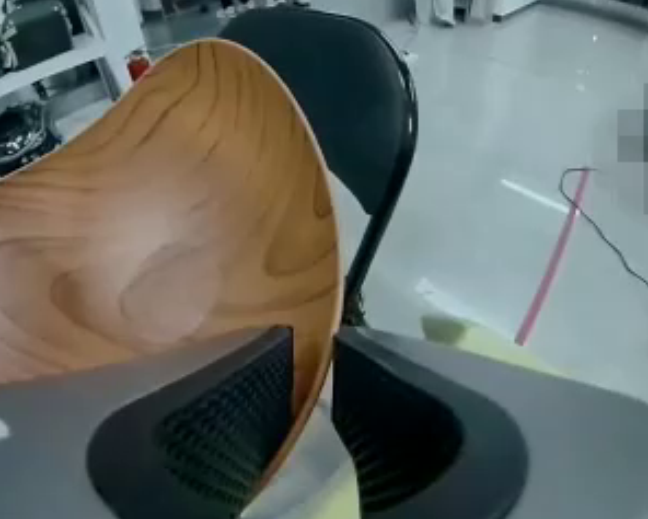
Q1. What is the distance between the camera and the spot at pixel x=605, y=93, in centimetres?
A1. Roughly 172.2 centimetres from the viewpoint.

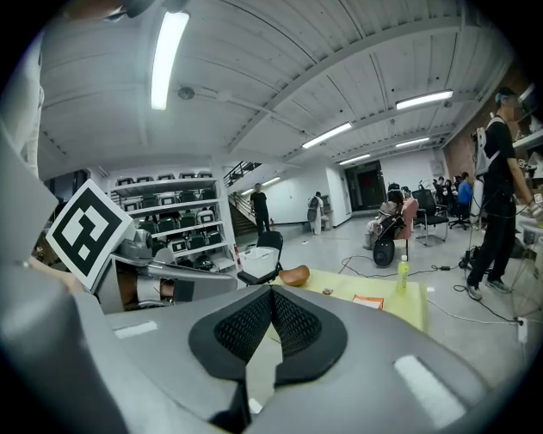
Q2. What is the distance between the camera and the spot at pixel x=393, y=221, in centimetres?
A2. Roughly 126.9 centimetres from the viewpoint.

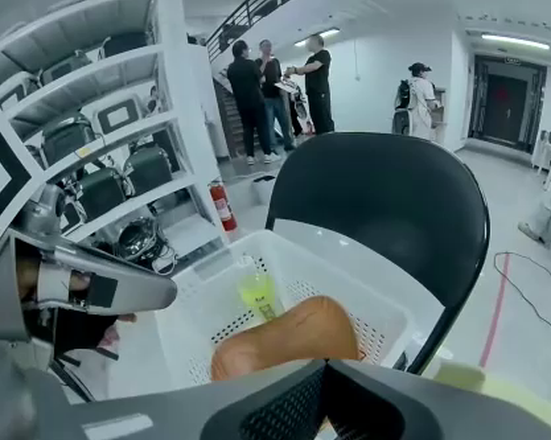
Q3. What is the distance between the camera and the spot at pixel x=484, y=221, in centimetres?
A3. Roughly 15.1 centimetres from the viewpoint.

